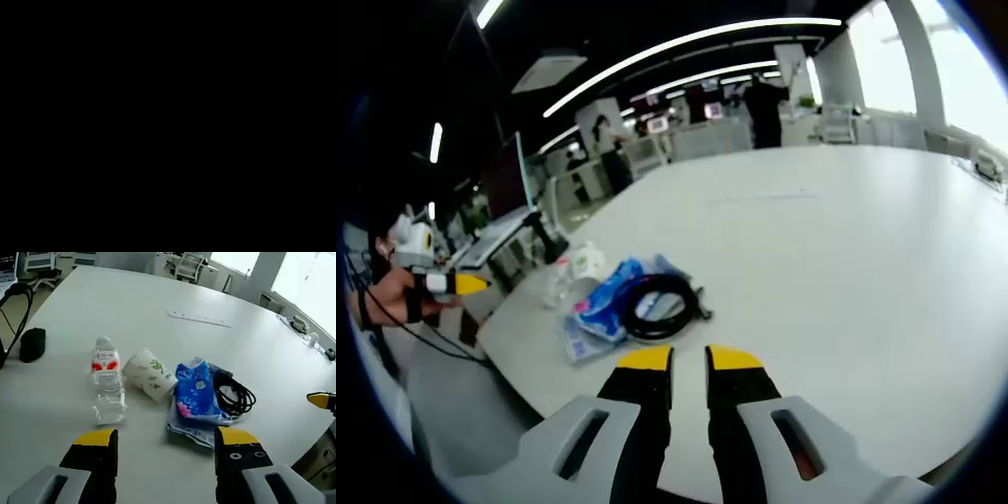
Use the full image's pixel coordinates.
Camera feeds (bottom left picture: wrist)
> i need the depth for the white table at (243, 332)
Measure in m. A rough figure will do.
0.69 m
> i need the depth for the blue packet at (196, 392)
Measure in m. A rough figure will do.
0.32 m
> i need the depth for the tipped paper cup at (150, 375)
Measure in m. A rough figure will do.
0.27 m
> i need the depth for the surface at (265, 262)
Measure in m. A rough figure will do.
2.35 m
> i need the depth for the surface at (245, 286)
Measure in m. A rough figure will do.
2.91 m
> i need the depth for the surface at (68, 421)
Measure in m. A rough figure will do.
0.23 m
